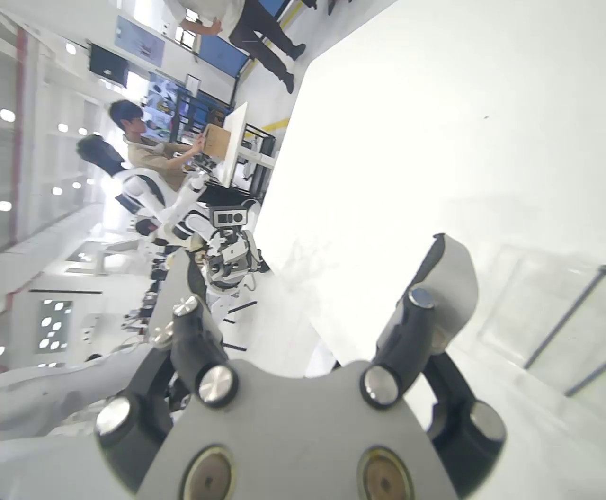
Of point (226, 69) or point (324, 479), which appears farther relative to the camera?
point (226, 69)

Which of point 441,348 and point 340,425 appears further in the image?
point 441,348

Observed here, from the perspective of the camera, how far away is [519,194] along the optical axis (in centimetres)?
19.5

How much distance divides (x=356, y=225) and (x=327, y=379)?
312mm

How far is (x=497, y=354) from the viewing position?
188 millimetres

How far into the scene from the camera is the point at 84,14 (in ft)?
10.059

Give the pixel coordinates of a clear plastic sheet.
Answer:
(515, 294)

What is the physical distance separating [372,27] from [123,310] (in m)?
5.649

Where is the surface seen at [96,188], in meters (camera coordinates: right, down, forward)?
(-4.104, -0.978, 4.065)

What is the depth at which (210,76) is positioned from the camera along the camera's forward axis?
385.1cm

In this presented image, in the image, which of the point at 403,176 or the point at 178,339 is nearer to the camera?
the point at 178,339

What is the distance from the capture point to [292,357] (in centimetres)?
169.1

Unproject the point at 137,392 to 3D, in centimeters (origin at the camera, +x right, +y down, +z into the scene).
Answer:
(-5.4, 4.9, 6.6)

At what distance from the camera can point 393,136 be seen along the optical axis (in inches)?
12.63

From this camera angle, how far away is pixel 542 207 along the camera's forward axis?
0.596 feet

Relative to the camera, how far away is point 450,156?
24.9 centimetres

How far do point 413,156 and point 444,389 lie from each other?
0.284m

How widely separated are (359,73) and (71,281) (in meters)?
5.695
